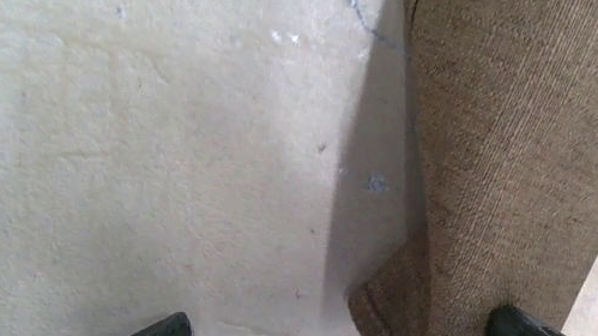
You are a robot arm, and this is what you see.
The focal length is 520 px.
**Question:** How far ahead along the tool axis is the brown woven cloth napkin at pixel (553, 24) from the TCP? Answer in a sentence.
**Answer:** Only counting the approach direction, the brown woven cloth napkin at pixel (553, 24) is forward of the fingertip plane by 39 millimeters.

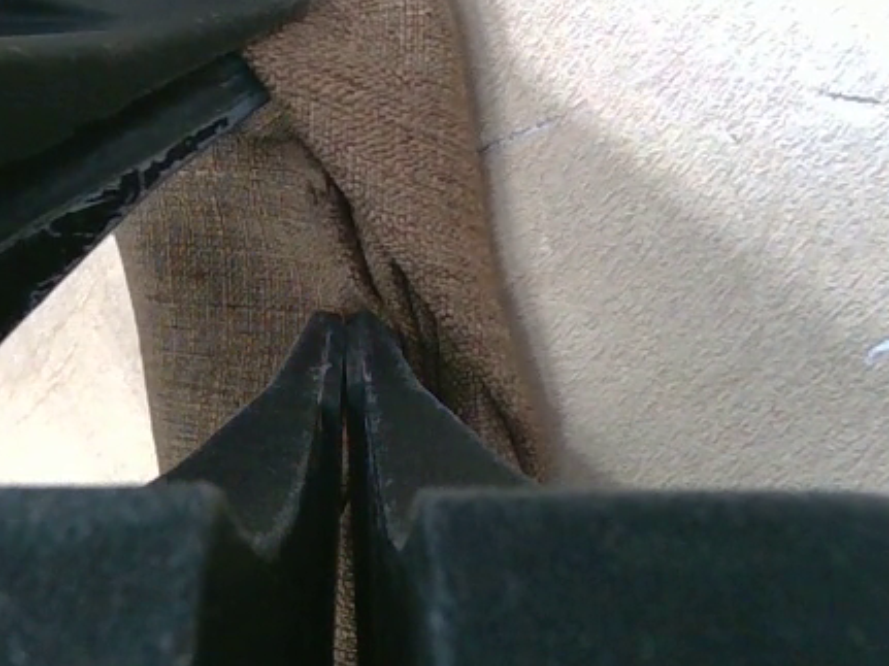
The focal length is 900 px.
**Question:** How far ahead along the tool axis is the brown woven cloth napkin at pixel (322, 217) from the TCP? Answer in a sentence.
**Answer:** Only counting the approach direction, the brown woven cloth napkin at pixel (322, 217) is forward of the fingertip plane by 11 millimeters.

